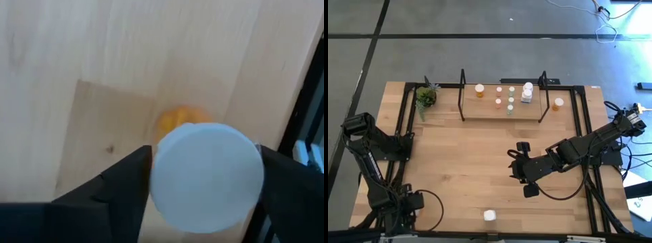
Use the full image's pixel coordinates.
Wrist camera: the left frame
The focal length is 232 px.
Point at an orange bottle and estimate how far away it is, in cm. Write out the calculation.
Position in the image: (179, 118)
Endpoints: (156, 128), (202, 110)
Apparent size = sqrt((202 - 156)**2 + (128 - 110)**2) = 49 px
True size ~ 3.1 cm
Depth = focal length * true size / apparent size = 232 * 3.1 / 49 = 14.7 cm
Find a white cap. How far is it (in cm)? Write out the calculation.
Position in the image: (206, 178)
Endpoints: (150, 178), (263, 178)
Apparent size = 263 - 150 = 113 px
True size ~ 4.1 cm
Depth = focal length * true size / apparent size = 232 * 4.1 / 113 = 8.4 cm
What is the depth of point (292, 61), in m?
0.15
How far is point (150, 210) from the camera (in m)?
0.16
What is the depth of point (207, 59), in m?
0.14
